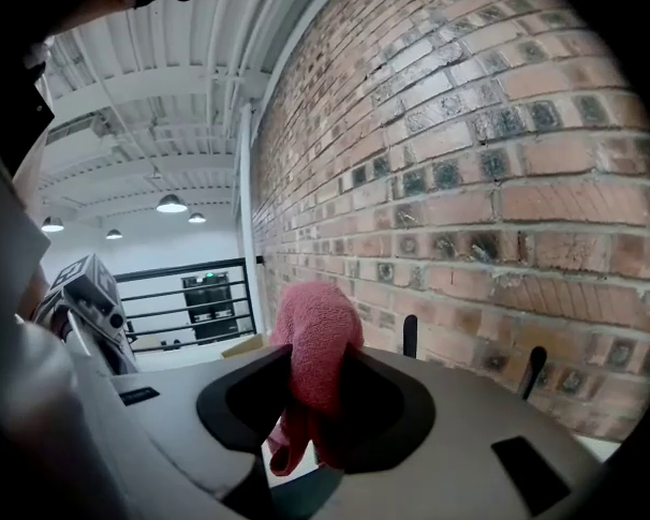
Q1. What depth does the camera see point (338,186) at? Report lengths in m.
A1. Approximately 0.474 meters.

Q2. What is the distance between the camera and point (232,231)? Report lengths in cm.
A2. Approximately 406.8 centimeters.

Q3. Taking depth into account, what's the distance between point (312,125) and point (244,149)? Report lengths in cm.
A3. Approximately 108.8 centimeters.

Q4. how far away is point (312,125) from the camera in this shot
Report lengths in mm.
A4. Approximately 553 millimeters.

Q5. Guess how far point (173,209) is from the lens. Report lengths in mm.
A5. Approximately 2019 millimeters.

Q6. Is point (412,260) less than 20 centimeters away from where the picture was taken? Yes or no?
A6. No.

